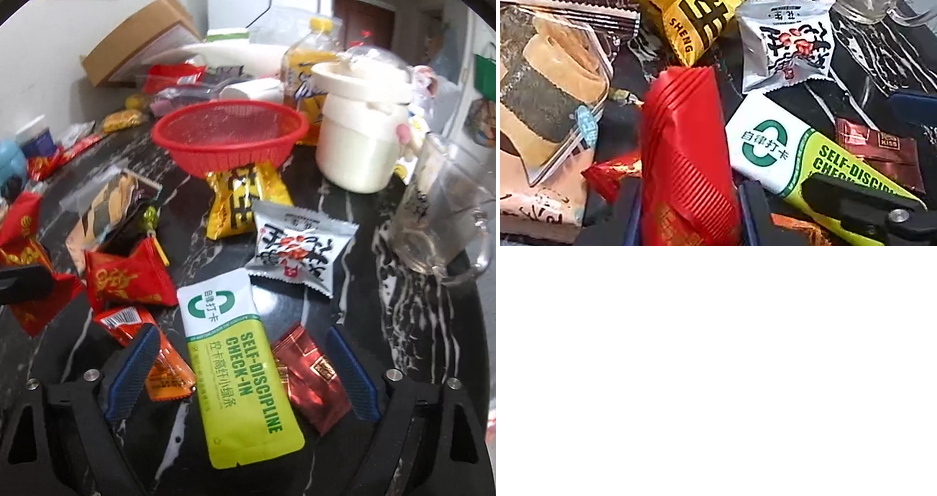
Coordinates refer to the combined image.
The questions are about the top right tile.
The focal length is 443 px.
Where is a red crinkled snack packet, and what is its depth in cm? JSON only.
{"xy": [685, 202], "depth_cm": 8.9}
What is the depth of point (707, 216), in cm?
8.9
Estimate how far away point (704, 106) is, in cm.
10.2
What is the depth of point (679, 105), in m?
0.10
